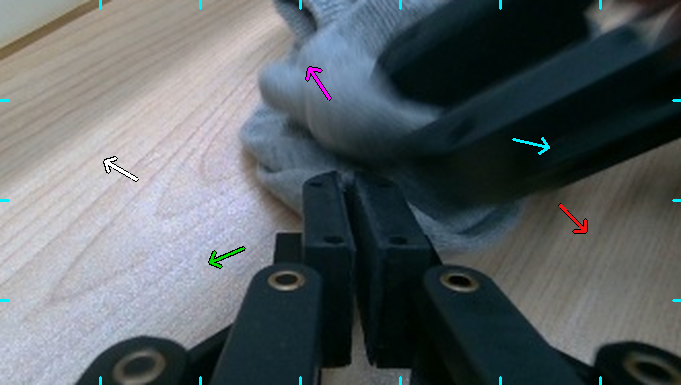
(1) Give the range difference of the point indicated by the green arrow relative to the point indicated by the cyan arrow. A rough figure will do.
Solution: 1 inch
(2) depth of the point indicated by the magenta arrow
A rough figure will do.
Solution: 4 inches
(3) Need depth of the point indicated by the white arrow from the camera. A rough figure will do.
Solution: 5 inches
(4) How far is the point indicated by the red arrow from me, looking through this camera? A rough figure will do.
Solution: 5 inches
